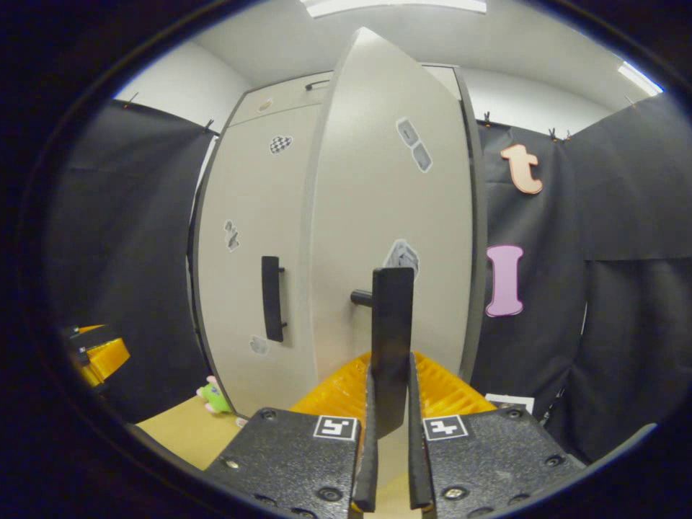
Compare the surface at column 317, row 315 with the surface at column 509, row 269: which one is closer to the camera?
the surface at column 317, row 315

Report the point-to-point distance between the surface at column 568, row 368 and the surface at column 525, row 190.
34.0 in

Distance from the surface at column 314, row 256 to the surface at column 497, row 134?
35.5 in

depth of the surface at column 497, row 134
23.7 in

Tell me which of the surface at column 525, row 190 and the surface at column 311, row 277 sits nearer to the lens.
the surface at column 311, row 277

